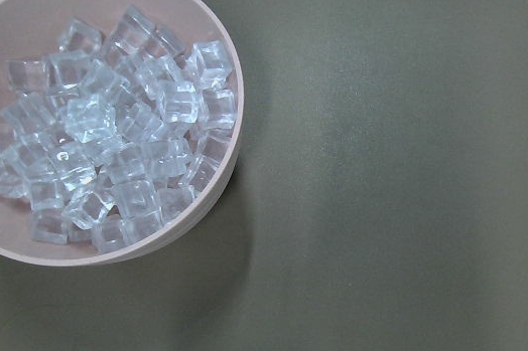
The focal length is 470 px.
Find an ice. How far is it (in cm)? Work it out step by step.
Location: (81, 35)
Opposite edges: (79, 49), (82, 20)
Span in pixels = sqrt((82 - 79)^2 + (49 - 20)^2) = 29 px
Physical span ≈ 2.1 cm
Distance = focal length * physical span / span in pixels = 470 * 2.1 / 29 = 34.0 cm
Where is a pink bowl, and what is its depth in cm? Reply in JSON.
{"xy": [20, 27], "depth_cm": 32.0}
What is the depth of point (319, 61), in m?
0.392
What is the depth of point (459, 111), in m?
0.378
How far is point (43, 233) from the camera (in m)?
0.315
